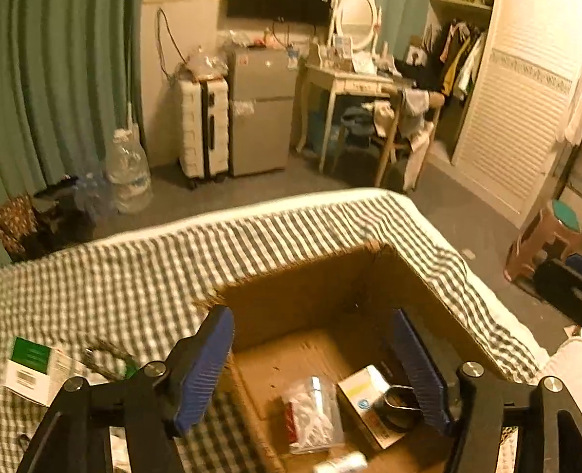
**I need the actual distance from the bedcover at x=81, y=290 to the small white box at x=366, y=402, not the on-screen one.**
Approx. 0.47 meters.

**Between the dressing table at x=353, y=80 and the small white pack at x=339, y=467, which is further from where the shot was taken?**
The dressing table.

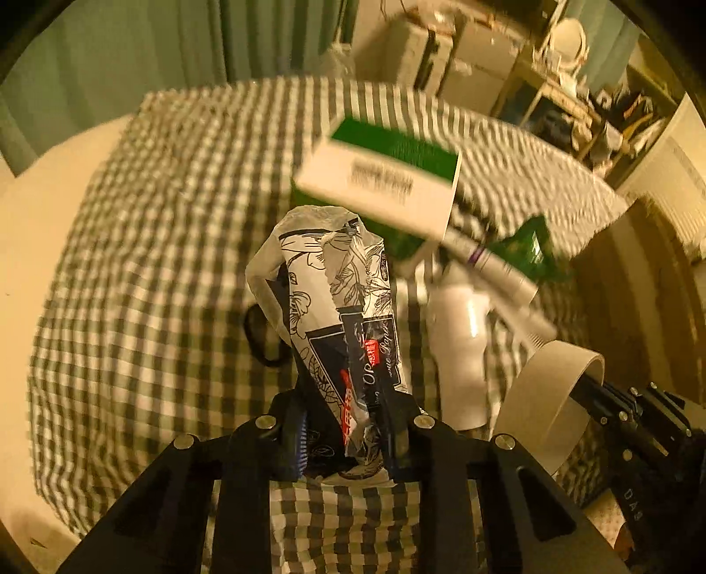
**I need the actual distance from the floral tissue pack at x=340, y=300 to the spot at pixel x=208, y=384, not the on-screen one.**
Approx. 0.14 meters.

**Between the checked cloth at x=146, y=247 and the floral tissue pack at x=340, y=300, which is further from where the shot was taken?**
The checked cloth.

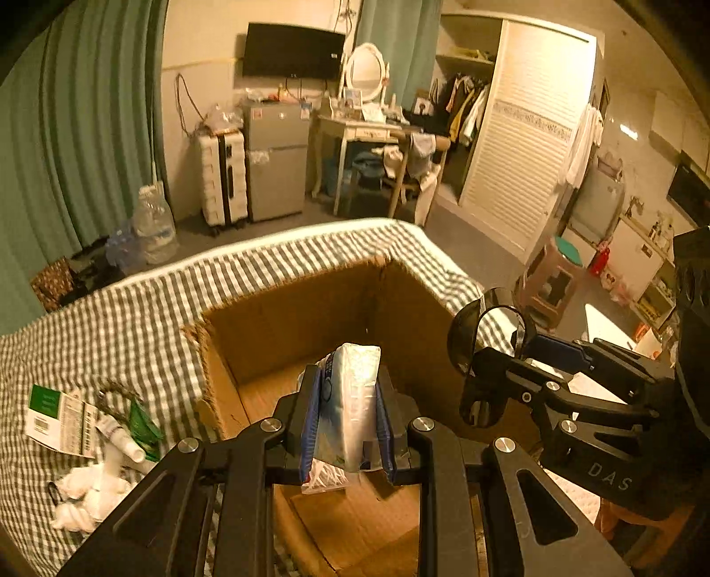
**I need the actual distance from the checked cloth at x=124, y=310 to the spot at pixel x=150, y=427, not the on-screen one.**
Approx. 0.24 meters.

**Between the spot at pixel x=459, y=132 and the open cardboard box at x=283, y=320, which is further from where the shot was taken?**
The spot at pixel x=459, y=132.

